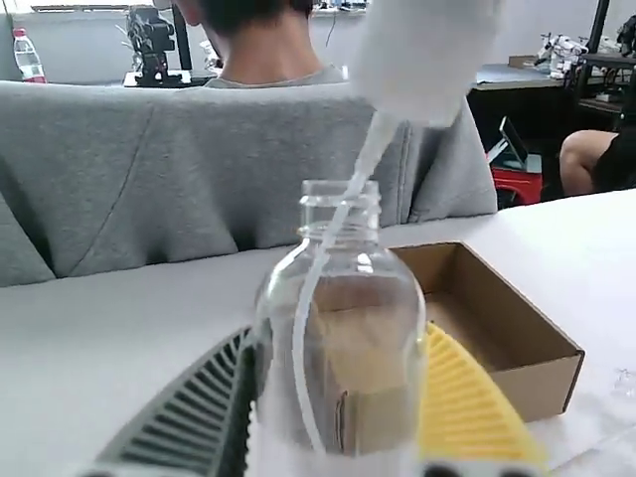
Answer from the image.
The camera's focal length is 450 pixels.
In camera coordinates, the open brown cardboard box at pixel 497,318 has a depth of three hundred forty-nine millimetres.
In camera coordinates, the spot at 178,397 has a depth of ninety-three millimetres.
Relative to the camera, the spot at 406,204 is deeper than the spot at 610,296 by one hundred twenty-nine millimetres.
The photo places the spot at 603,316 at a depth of three hundred seventy-four millimetres.
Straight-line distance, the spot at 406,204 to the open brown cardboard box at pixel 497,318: two hundred nine millimetres.
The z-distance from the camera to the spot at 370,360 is one hundred one millimetres.
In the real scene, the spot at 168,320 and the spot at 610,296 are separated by three hundred eighty-nine millimetres, point to point.
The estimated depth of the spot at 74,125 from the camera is three hundred seventy-seven millimetres.
